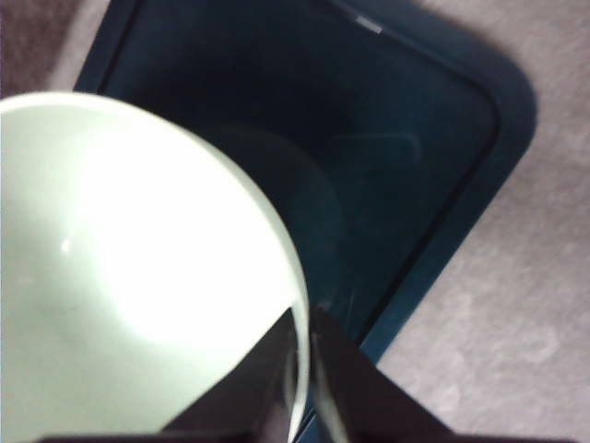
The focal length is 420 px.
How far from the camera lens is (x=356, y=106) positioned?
0.504 feet

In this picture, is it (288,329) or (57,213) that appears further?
(57,213)

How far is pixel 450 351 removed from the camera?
6.52 inches

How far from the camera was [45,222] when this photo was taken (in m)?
0.148

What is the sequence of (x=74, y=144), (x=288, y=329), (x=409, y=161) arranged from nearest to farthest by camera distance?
1. (x=288, y=329)
2. (x=74, y=144)
3. (x=409, y=161)

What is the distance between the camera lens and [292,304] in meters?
0.106

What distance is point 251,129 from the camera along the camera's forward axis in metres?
0.161

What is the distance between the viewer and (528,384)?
0.163 m

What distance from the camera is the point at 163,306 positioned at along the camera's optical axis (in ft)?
0.528

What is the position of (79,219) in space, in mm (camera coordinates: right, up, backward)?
(-81, 0, -152)

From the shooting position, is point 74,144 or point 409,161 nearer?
point 74,144

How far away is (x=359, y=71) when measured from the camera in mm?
151

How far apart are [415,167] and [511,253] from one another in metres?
0.048

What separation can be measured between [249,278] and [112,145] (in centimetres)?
6.1

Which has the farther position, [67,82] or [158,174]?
[67,82]

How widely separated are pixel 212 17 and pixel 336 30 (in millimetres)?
47

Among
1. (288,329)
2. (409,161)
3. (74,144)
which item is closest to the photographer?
(288,329)

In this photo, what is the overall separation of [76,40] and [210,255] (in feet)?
0.344

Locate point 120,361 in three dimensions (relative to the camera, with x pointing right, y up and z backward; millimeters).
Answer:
(-69, -53, -159)

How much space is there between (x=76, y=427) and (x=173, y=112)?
120 millimetres

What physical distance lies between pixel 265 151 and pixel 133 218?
0.055m

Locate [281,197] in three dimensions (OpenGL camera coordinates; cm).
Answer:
(-0.8, 0.9, -16.4)

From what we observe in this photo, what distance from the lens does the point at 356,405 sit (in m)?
0.074
